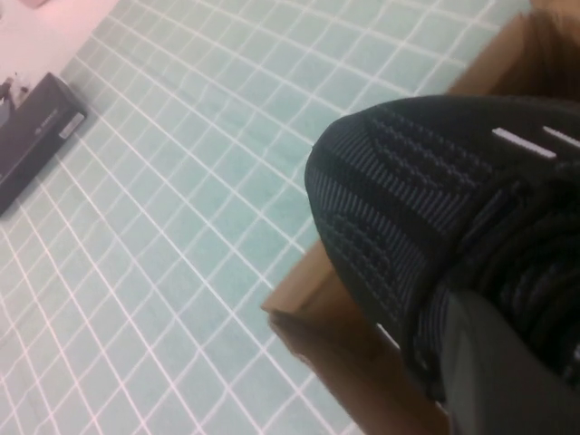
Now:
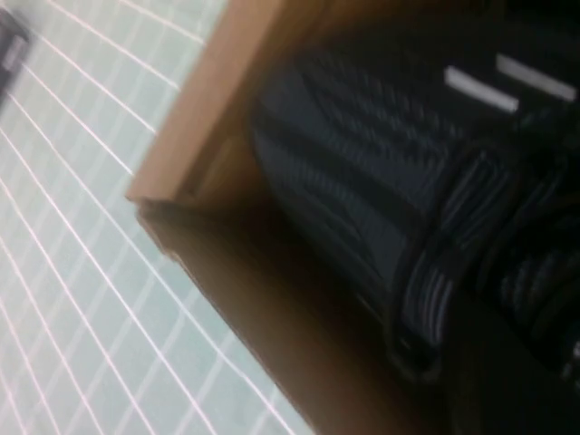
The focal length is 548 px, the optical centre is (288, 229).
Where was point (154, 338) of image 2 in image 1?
[190, 407]
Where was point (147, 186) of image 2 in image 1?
[279, 301]
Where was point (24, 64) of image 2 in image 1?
[78, 136]
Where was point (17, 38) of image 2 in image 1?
[79, 114]
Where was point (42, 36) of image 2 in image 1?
[101, 116]
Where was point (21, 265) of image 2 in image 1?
[52, 319]
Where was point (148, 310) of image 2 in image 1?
[186, 381]
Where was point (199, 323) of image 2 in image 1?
[237, 401]
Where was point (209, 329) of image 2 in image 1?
[246, 407]
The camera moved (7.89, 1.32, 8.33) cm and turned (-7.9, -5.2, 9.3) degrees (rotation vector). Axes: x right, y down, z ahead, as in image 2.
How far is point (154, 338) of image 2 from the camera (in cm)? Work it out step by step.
Same point in image 1: (190, 407)
Lens distortion: small
With the camera's turn undone = (190, 407) rotated by (7.9, 5.2, -9.3) degrees = (266, 334)
Disparity in x = 266 - 154 = 112 px
Pixels from centre = 266 - 288 = -22 px
Depth = (focal length * move right - pixels from centre * move ahead) / disparity = (548 * 7.89 - (-22) * 8.33) / 112 = (4323.72 - (-183.26)) / 112 = 4506.98 / 112 = 40.2 cm
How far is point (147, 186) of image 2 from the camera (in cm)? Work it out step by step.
Same point in image 1: (279, 301)
Lens distortion: small
With the camera's turn undone = (279, 301) rotated by (7.9, 5.2, -9.3) degrees = (334, 222)
Disparity in x = 334 - 147 = 187 px
Pixels from centre = 334 - 288 = 46 px
Depth = (focal length * move right - pixels from centre * move ahead) / disparity = (548 * 7.89 - 46 * 8.33) / 187 = (4323.72 - 383.18) / 187 = 3940.54 / 187 = 21.1 cm
